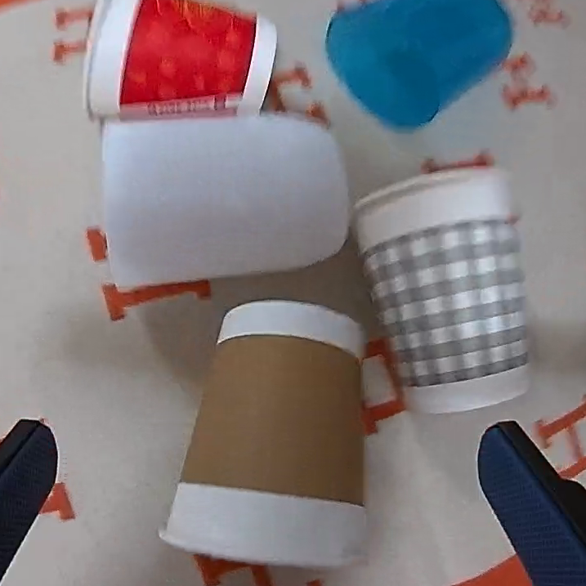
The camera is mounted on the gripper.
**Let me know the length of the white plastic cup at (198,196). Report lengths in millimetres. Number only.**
91

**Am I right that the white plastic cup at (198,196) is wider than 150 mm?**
no

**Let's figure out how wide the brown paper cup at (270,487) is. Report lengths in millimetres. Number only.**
56

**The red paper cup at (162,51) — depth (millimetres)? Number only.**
189

